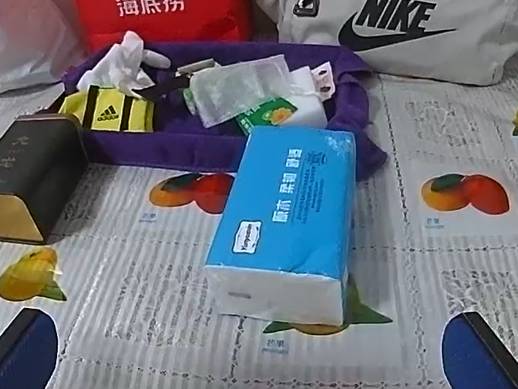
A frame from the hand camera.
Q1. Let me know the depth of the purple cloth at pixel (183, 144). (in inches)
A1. 17 in

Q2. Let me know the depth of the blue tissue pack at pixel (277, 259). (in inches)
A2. 11 in

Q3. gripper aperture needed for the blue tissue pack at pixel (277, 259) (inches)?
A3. 3 in

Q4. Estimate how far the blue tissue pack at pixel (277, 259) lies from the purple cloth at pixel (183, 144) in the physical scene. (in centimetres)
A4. 19 cm

